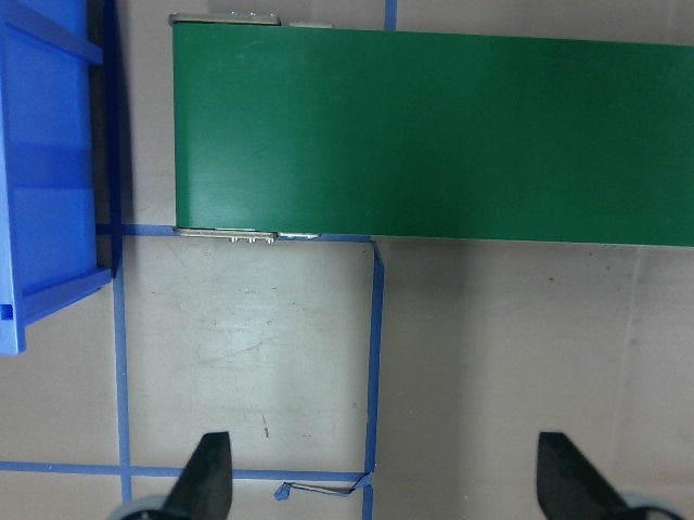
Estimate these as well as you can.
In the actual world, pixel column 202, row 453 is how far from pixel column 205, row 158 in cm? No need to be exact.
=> ~29 cm
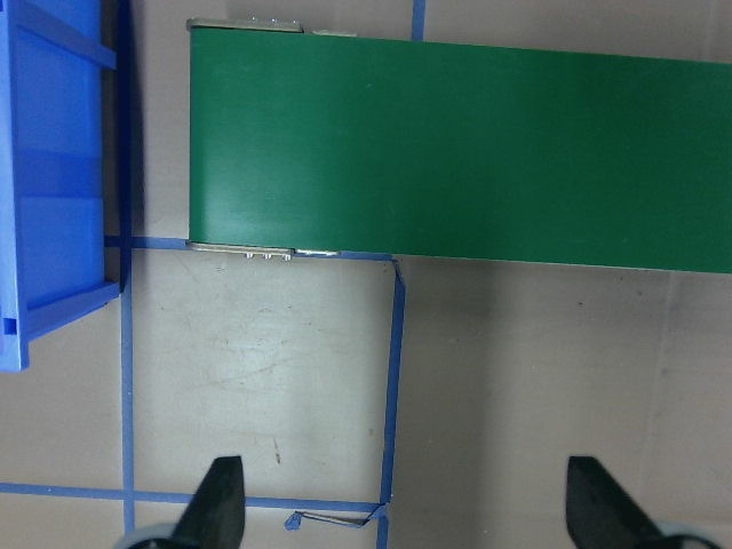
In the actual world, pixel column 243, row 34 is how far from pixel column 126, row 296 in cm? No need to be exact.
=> ~25 cm
